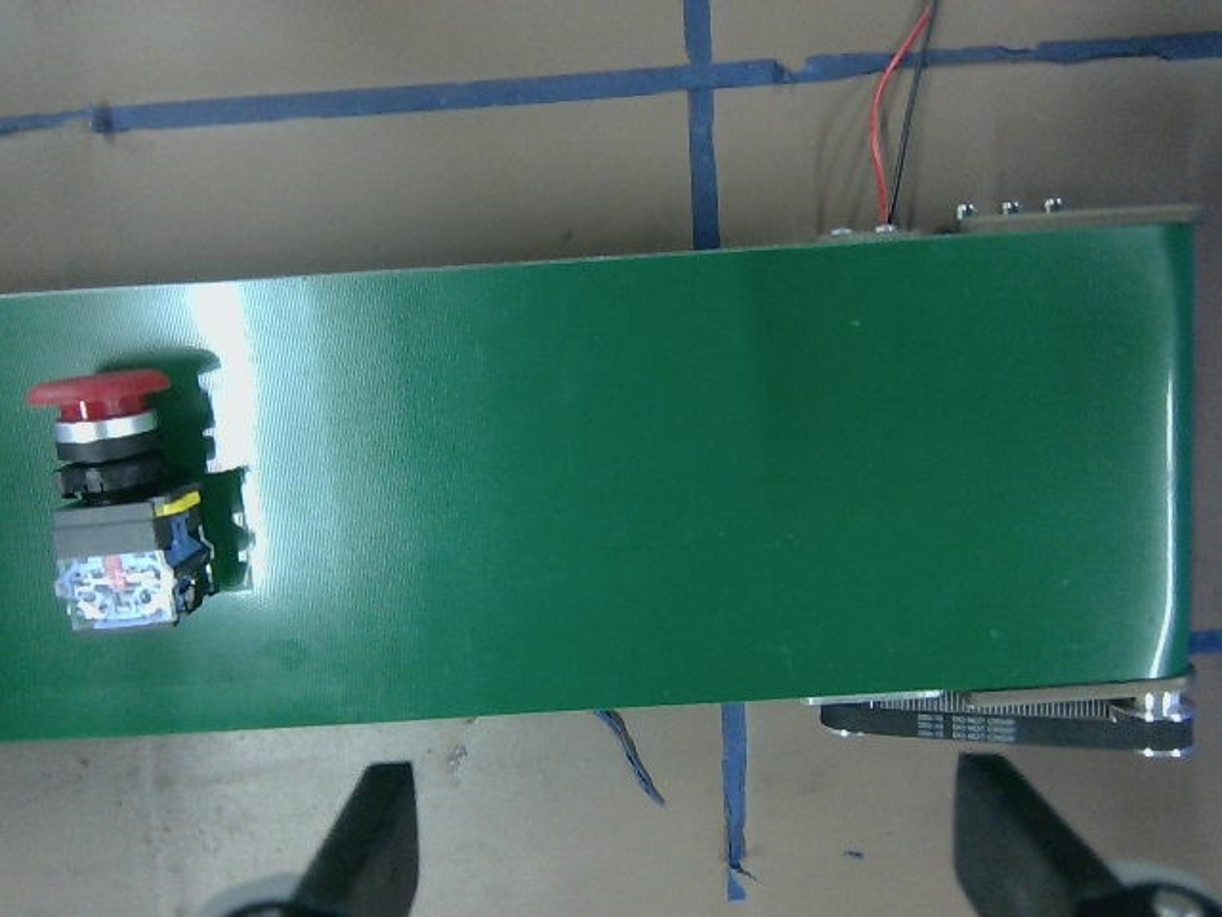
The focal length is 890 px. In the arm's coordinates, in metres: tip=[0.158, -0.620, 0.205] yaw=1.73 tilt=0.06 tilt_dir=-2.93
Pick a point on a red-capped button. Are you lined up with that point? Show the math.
Red-capped button: pixel (104, 396)
Where the gripper would land: (653, 611)
Offset right in the image ≈ -0.170 m
Offset up in the image ≈ 0.075 m
Image right, in the arm's axes = (cos(yaw), sin(yaw)) = (cos(1.73), sin(1.73)) = (-0.159, 0.987)
Image up, in the arm's axes = (-sin(yaw), cos(yaw)) = (-0.987, -0.159)
Move = offset right × image right + offset up × image up = -0.170 × (-0.159, 0.987) + 0.075 × (-0.987, -0.159) = (-0.047, -0.180) m
Target = tip + move = (0.158, -0.620) + (-0.047, -0.180) = (0.111, -0.800) m
Distance to move = √((-0.047)² + (-0.180)²) = 0.186 m
Lined up (within 0.02 m)? 0.186 ≥ 0.02, so no
